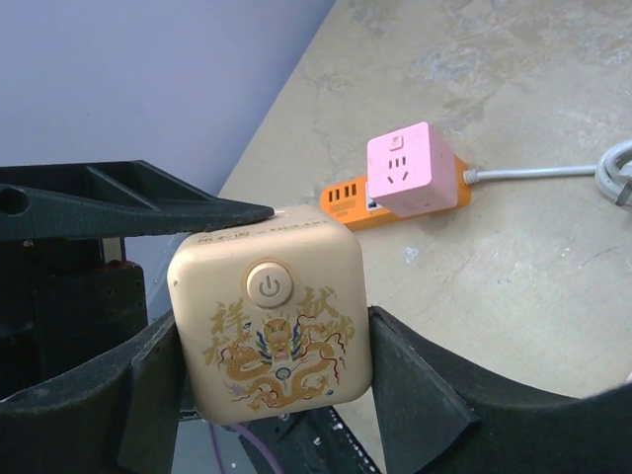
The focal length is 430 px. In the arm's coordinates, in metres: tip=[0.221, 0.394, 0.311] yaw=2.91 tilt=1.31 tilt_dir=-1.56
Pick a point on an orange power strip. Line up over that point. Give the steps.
Orange power strip: at (348, 204)
Spot straight below the gripper: (527, 377)
Gap right in the picture ≈ -0.130 m
Gap up in the picture ≈ 0.187 m
Picture right, in the arm's axes = (cos(yaw), sin(yaw)) = (cos(2.91), sin(2.91)) = (-0.973, 0.230)
Picture up, in the arm's axes = (-sin(yaw), cos(yaw)) = (-0.230, -0.973)
Move = gap right × picture right + gap up × picture up = -0.130 × (-0.973, 0.230) + 0.187 × (-0.230, -0.973) = (0.083, -0.212) m
Goal = tip + move = (0.221, 0.394) + (0.083, -0.212) = (0.304, 0.182) m
Length of the move = √(0.083² + (-0.212)²) = 0.228 m
Lined up before moving (within 0.02 m)? 0.228 ≥ 0.02, so no
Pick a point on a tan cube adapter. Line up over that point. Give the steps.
Tan cube adapter: at (266, 276)
Spot straight below the gripper: (527, 377)
Gap right in the picture ≈ 0.022 m (measured parallel to the ground, though from here the point appears left of the landing spot)
Gap up in the picture ≈ 0.003 m
Picture right, in the arm's axes = (cos(yaw), sin(yaw)) = (cos(2.91), sin(2.91)) = (-0.973, 0.230)
Picture up, in the arm's axes = (-sin(yaw), cos(yaw)) = (-0.230, -0.973)
Move = gap right × picture right + gap up × picture up = 0.022 × (-0.973, 0.230) + 0.003 × (-0.230, -0.973) = (-0.022, 0.002) m
Goal = tip + move = (0.221, 0.394) + (-0.022, 0.002) = (0.199, 0.396) m
Length of the move = √((-0.022)² + 0.002²) = 0.022 m
Lined up before moving (within 0.02 m)? 0.022 ≥ 0.02, so no
